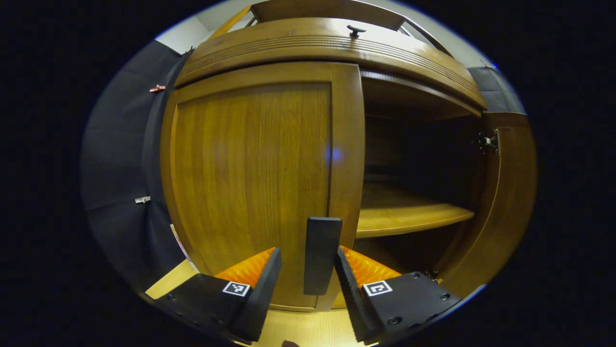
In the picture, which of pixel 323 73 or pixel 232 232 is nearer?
pixel 323 73

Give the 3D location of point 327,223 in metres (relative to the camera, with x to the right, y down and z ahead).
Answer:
(0.016, 0.046, 0.124)

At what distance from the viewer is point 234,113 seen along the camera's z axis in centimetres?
14.5

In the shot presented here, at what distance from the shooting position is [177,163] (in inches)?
6.35

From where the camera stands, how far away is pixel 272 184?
159 millimetres

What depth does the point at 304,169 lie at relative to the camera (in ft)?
0.51

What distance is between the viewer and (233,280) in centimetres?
7.3

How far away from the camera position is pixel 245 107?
0.470 feet

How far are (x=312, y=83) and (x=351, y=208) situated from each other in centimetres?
15.8

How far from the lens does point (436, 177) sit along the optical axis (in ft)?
1.03

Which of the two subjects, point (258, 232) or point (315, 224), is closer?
point (315, 224)

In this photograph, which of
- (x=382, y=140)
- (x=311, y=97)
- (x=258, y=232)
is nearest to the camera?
(x=311, y=97)

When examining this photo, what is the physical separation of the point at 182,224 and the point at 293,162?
0.738 ft

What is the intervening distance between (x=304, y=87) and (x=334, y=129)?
2.39 inches

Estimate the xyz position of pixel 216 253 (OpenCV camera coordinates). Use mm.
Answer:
(-149, 145, 189)

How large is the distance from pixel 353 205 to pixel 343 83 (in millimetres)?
150

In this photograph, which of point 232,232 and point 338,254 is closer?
point 338,254

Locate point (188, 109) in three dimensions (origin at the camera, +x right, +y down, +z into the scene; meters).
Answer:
(-0.162, -0.103, 0.144)

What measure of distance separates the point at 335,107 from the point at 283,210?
13.6cm

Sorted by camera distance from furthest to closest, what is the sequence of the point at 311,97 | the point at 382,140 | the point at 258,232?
the point at 382,140
the point at 258,232
the point at 311,97

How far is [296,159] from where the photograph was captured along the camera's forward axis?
0.15 metres

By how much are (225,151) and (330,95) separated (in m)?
0.13

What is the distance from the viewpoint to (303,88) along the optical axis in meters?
0.14
